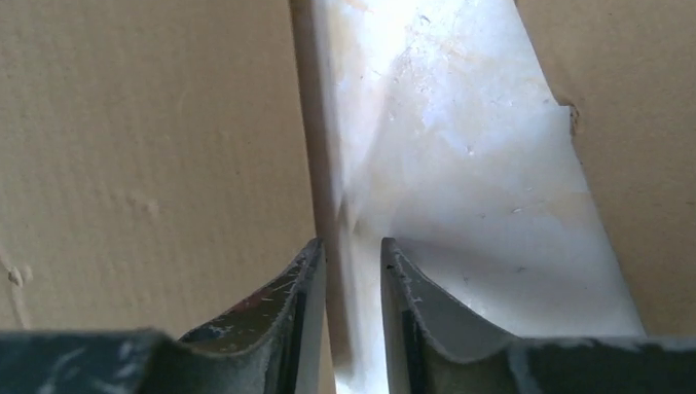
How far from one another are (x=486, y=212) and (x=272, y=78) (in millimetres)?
85

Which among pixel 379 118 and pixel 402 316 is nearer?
pixel 402 316

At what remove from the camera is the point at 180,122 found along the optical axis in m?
0.151

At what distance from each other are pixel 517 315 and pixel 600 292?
25 mm

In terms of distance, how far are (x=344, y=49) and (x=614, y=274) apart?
0.099 m

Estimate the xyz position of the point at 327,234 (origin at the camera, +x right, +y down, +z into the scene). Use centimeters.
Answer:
(-0.8, 1.4, 17.2)

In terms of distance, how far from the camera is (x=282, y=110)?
158 mm

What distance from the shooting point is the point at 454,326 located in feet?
0.257

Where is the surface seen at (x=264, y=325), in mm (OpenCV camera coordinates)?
(-14, 22, 79)

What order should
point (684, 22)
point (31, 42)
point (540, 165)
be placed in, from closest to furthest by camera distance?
1. point (684, 22)
2. point (540, 165)
3. point (31, 42)

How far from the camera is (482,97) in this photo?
0.114 meters

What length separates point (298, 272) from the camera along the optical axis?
0.110 metres

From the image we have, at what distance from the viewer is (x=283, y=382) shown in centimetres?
7.5

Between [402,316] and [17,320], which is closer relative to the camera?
[402,316]

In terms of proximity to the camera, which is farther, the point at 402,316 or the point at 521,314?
the point at 521,314

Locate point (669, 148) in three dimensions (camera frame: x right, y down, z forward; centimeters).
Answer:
(6.6, -1.0, 8.7)

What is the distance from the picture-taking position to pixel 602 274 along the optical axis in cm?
10.7

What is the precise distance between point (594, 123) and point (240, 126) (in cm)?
10.9

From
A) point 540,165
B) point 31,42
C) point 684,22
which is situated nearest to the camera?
point 684,22

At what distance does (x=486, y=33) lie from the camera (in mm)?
108

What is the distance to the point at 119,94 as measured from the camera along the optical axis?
0.475 feet

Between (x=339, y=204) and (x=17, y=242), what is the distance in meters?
0.103

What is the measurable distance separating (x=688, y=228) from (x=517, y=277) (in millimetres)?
44
